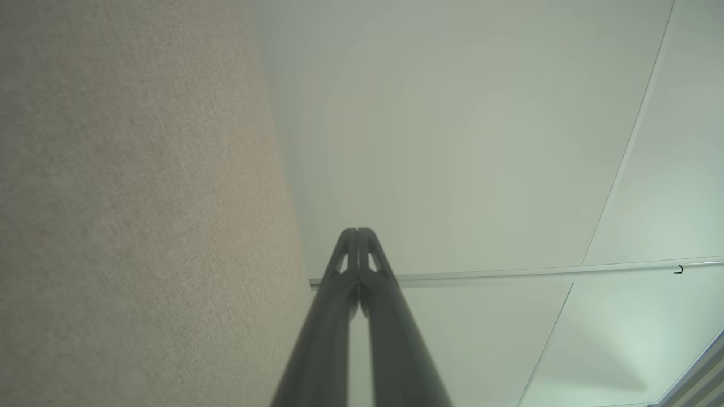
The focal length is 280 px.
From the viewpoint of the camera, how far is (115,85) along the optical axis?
149mm

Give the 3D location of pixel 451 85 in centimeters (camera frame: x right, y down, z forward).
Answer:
(18.5, -22.7, 56.2)

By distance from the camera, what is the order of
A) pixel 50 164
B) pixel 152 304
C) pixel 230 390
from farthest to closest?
pixel 230 390, pixel 152 304, pixel 50 164

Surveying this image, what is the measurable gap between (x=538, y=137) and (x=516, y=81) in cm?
13.7

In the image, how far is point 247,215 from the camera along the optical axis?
29.7cm

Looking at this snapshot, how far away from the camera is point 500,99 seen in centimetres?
56.2

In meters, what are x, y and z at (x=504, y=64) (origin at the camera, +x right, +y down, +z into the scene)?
(0.280, -0.257, 0.531)

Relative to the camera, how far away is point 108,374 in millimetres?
143

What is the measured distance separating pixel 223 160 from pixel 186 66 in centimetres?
8.2

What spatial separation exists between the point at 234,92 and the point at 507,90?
1.684 ft

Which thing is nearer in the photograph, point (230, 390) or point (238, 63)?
point (230, 390)

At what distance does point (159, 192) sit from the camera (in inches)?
7.06

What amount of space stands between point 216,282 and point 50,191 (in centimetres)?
14.1

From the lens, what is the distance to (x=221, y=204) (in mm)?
249

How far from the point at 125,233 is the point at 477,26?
591mm

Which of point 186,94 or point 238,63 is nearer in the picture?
point 186,94

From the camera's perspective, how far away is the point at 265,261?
336mm

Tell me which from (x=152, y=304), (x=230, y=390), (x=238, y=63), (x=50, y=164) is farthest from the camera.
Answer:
(x=238, y=63)

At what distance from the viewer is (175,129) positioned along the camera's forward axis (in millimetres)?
195

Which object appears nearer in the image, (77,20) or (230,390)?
(77,20)

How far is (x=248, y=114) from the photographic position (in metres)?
0.319

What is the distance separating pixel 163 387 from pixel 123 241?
0.104 metres

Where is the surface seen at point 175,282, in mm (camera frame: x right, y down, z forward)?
(-127, 59, 191)
